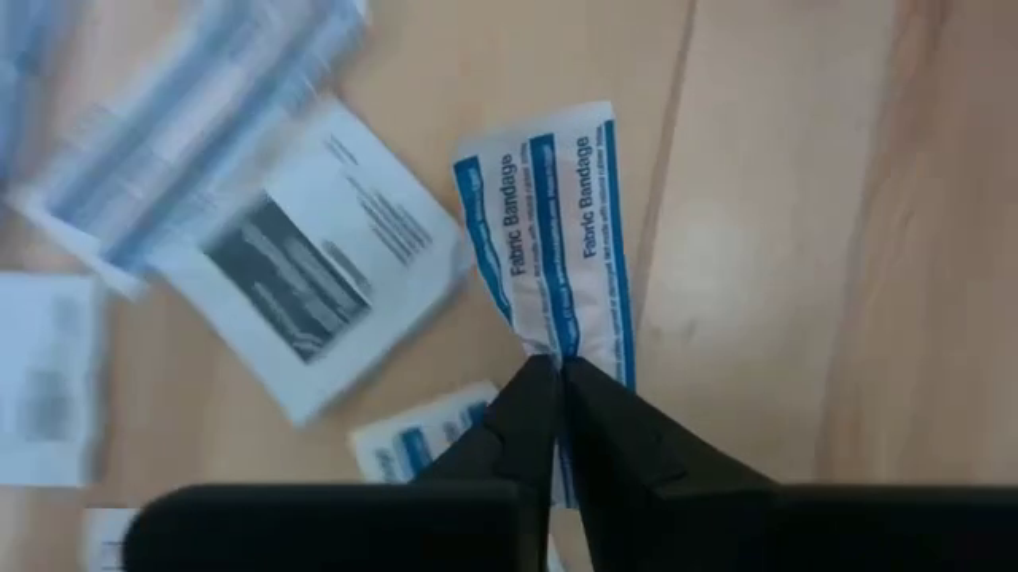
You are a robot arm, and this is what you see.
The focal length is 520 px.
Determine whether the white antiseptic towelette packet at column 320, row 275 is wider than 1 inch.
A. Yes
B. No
A

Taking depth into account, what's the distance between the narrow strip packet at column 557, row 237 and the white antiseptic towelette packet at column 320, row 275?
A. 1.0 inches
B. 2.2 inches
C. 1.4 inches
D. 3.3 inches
B

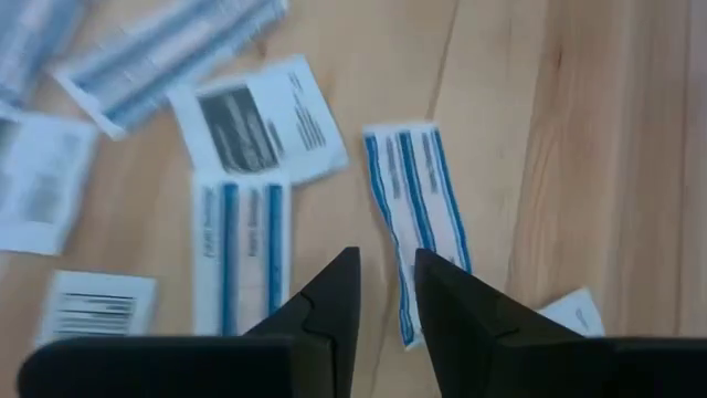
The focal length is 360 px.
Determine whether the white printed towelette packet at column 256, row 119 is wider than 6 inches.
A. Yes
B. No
B

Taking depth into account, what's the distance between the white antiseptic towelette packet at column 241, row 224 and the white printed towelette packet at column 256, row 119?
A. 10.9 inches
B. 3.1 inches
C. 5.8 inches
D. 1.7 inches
D

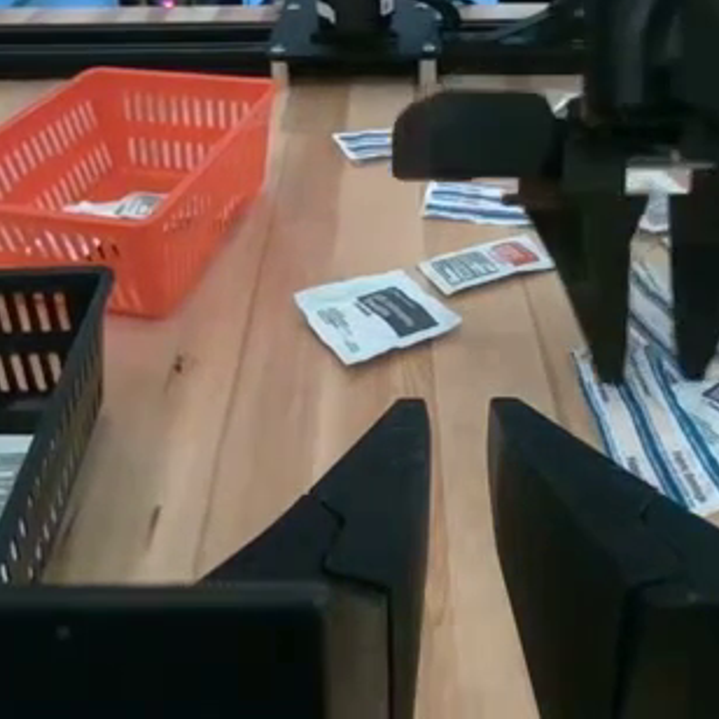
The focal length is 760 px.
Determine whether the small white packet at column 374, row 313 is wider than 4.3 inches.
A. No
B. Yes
A

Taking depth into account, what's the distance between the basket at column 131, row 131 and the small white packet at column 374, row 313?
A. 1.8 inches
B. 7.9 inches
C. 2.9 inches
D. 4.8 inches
B

